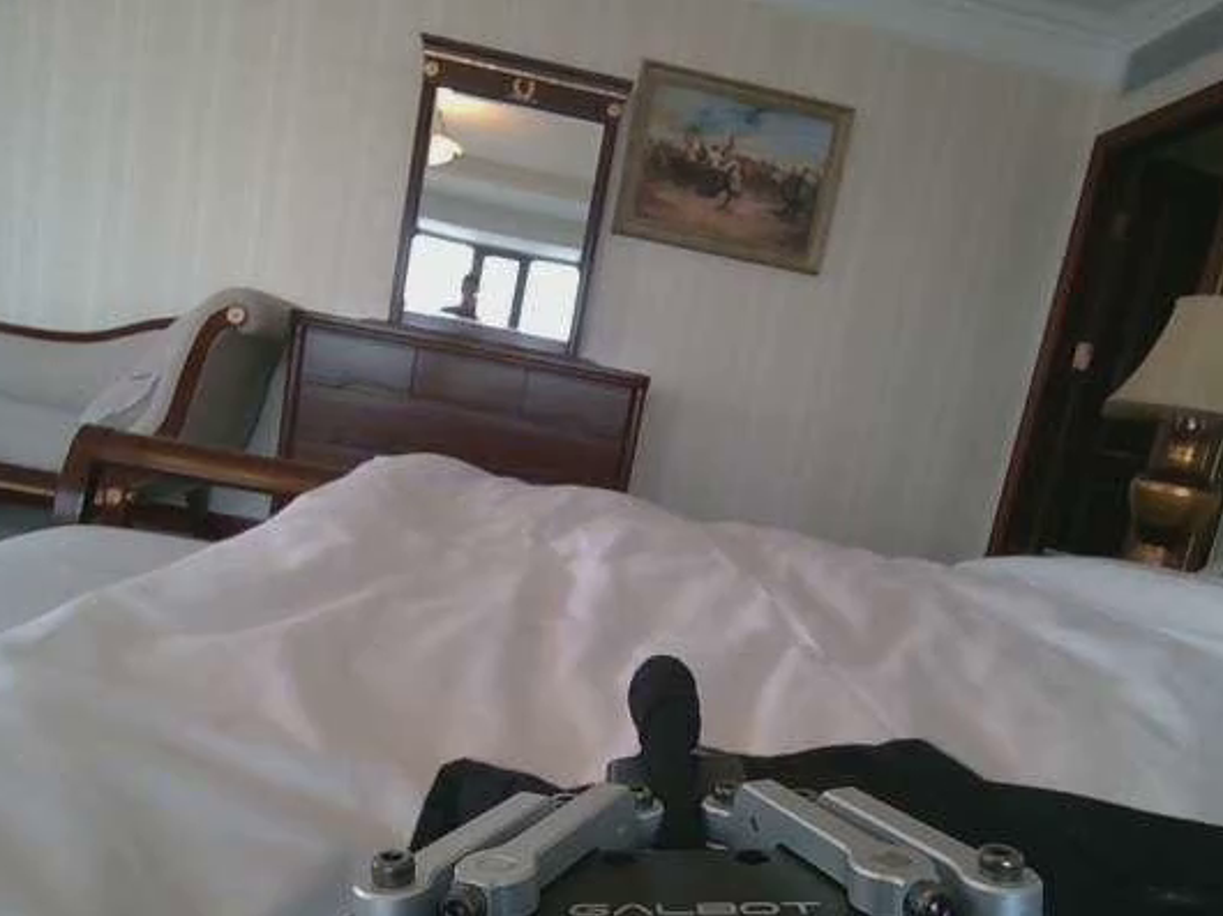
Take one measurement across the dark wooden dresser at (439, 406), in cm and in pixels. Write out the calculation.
True span ≈ 114.8 cm
Opposite edges: (286, 384), (638, 436)
Span in pixels = √((638 − 286)² + (436 − 384)²) = 356 px
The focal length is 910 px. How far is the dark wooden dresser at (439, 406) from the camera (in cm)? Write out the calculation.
Depth = focal length × true span ÷ span in pixels = 910 × 114.8 ÷ 356 = 293.4 cm
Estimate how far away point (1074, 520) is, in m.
3.555
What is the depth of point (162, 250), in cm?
324.8
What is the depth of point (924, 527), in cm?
372.8
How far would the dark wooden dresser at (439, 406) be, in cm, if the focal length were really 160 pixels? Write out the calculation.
Depth = focal length × true span ÷ span in pixels = 160 × 114.8 ÷ 356 = 51.6 cm
